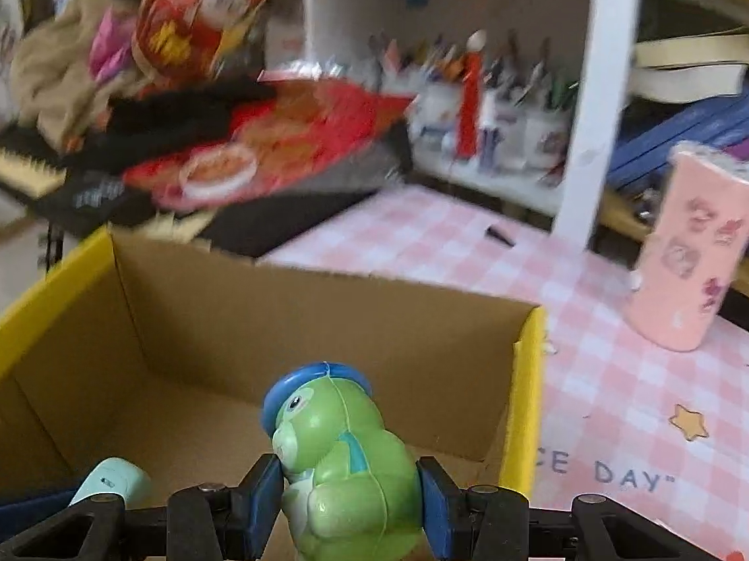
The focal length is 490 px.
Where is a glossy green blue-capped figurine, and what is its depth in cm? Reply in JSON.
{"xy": [353, 493], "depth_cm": 11.8}
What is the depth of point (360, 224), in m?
0.493
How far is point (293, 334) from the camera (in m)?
0.255
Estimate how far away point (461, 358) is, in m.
0.228
